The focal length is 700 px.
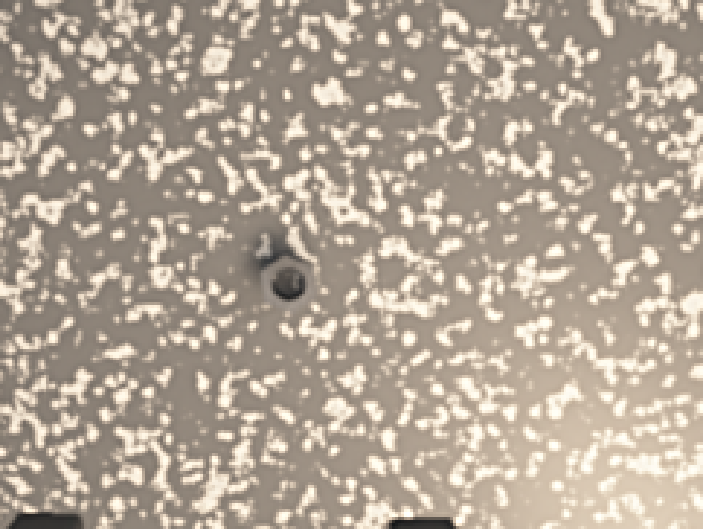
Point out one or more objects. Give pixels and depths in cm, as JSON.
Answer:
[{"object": "nut", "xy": [277, 295], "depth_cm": 21.3}]

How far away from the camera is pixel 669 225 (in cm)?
21.9

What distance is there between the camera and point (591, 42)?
0.680ft

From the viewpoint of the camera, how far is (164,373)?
223 mm

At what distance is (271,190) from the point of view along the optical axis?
212mm

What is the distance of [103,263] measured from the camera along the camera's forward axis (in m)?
0.215

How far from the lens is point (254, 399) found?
0.226 m
